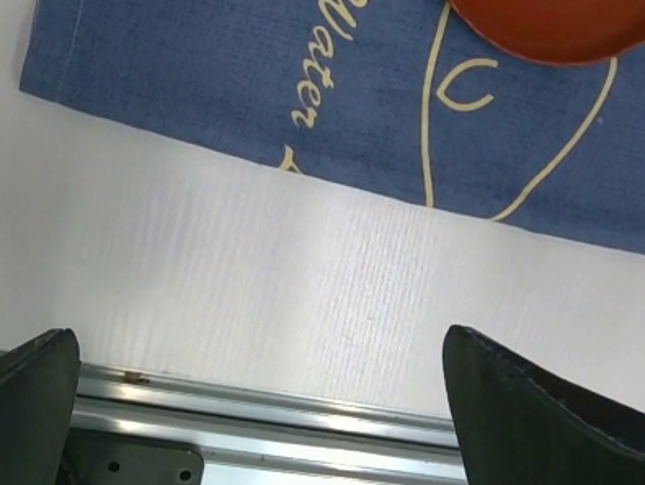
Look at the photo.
**Estimate how far from the lens the point at 619,200 is. Measure in mm. Return JSON.**
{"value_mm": 405}

**Could you estimate how far the point at 412,307 is from the camera? Measure in mm. Return JSON.**
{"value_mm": 382}

**distance camera the point at 379,84
Measure in mm. Return JSON.**
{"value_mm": 355}

**Which of the two, the point at 560,152 or the point at 38,71, is further from the camera? Return JSON.**
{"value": "point at 560,152"}

